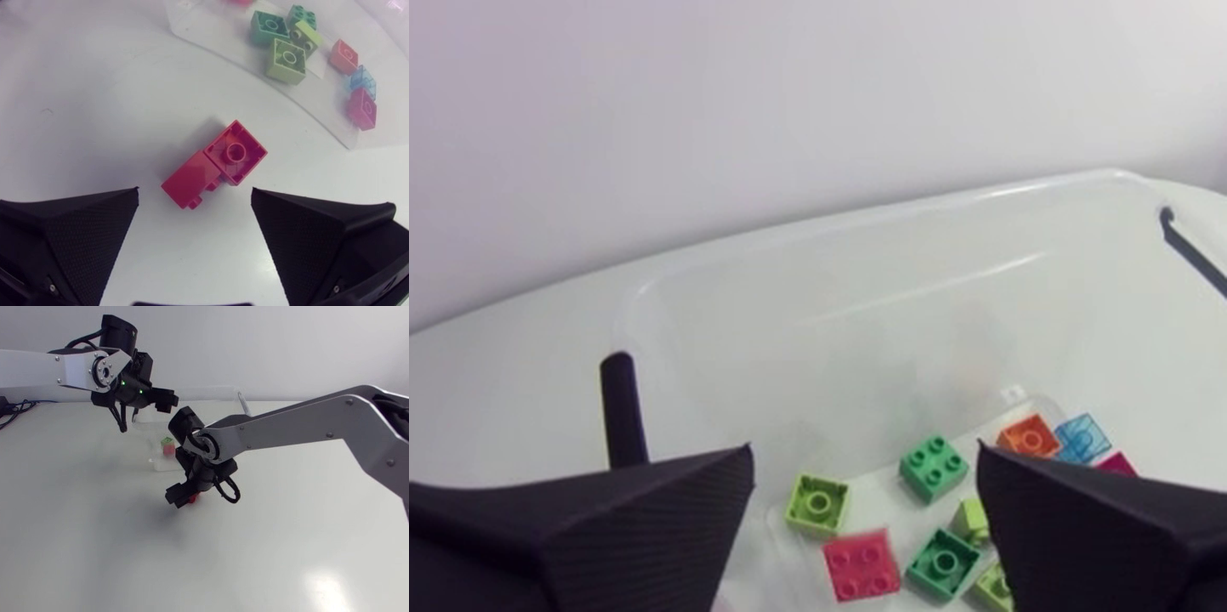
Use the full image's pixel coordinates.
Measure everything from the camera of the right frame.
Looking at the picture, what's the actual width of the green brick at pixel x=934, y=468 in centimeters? 3.6
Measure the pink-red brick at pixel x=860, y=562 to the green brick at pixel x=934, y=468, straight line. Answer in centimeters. 7.5
